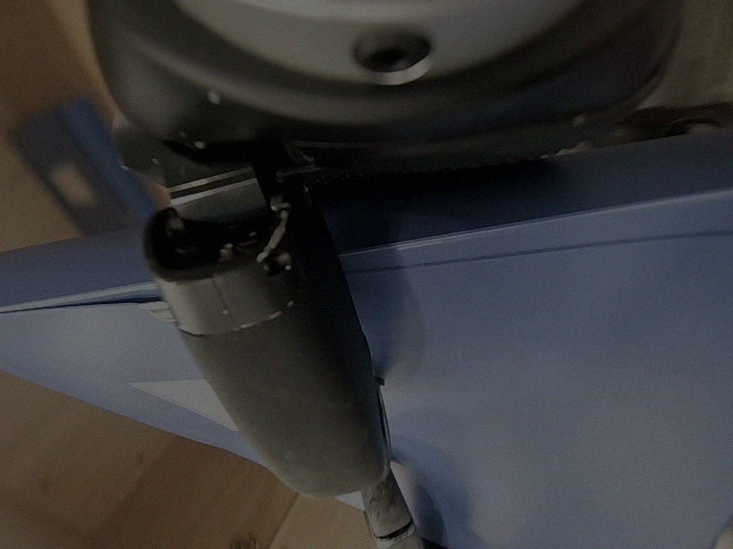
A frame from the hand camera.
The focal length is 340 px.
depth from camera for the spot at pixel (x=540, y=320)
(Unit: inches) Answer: 3.3 inches
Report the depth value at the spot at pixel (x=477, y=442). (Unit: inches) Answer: 5.0 inches
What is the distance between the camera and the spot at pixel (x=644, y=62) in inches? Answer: 1.9 inches
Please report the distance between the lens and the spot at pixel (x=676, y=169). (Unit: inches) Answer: 2.5 inches
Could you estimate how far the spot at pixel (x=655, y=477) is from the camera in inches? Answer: 4.8 inches
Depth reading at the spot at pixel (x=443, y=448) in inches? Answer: 5.3 inches
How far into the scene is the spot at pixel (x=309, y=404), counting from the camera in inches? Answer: 2.8 inches
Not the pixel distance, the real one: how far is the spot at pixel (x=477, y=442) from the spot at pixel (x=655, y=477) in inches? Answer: 2.5 inches
